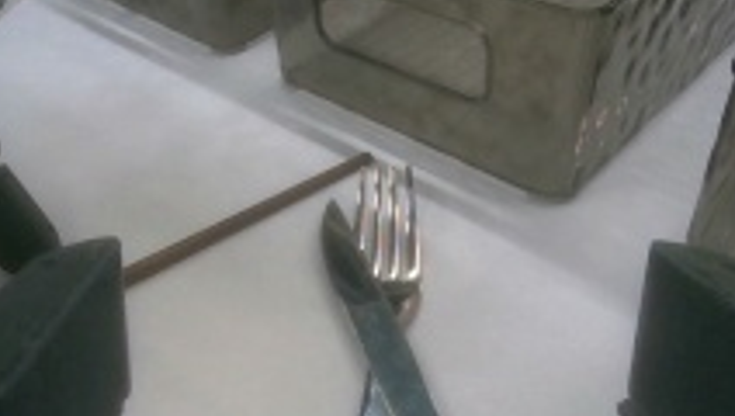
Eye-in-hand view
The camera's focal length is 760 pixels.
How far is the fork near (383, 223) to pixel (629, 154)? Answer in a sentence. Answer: A straight line from the fork near (383, 223) to pixel (629, 154) would be 104 mm long.
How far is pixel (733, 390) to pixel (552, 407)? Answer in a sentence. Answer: A straight line from pixel (733, 390) to pixel (552, 407) would be 138 mm long.
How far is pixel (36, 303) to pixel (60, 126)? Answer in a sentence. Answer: A straight line from pixel (36, 303) to pixel (60, 126) would be 285 mm long.
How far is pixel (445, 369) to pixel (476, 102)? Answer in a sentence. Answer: A straight line from pixel (445, 369) to pixel (476, 102) would be 101 mm long.
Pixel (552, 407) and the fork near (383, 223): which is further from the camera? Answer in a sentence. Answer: Of the pair pixel (552, 407) and the fork near (383, 223), the one farther out is the fork near (383, 223).
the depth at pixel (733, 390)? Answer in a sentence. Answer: From the lens, pixel (733, 390) is about 86 mm away.
